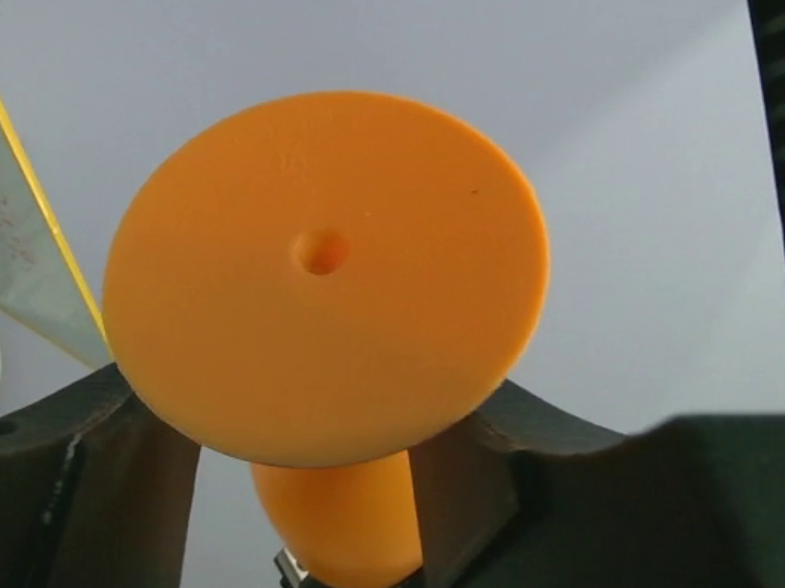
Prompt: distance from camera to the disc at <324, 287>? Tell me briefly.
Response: It's about 7.9 centimeters away.

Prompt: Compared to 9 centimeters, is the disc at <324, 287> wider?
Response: Nope

